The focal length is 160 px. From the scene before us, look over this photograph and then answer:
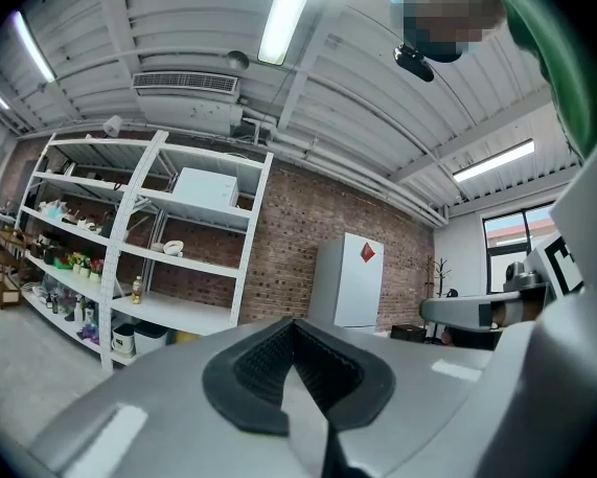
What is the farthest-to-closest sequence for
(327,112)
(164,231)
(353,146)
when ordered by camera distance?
(353,146) → (327,112) → (164,231)

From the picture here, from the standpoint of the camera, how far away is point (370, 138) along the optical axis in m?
1.765

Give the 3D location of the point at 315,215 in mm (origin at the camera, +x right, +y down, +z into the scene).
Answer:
(214, -294, 1996)

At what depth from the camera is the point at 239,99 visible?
1368 mm

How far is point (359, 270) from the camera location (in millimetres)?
1373

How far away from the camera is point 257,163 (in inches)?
44.49

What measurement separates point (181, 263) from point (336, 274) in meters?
1.213

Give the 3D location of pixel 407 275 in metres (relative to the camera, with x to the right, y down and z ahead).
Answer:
(1.957, 0.645, 2.507)

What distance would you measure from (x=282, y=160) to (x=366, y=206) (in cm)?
142.2

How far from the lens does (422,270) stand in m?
2.732

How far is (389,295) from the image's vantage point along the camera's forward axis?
2.266 meters

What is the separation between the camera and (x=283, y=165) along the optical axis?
1964 mm

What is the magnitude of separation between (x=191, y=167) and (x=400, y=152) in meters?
2.547

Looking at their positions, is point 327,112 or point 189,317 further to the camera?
point 327,112

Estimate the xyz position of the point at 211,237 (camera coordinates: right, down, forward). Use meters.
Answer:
(-0.908, -0.014, 1.521)

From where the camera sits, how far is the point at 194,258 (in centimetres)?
143.0

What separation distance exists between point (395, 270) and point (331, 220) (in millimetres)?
1443

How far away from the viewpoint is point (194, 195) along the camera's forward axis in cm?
97.8

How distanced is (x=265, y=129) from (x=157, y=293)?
2.069 meters

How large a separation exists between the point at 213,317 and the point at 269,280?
0.715 metres

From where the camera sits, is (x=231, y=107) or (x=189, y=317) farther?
(x=231, y=107)

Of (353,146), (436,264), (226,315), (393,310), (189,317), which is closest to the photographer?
(189,317)

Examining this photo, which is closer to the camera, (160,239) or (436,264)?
(160,239)
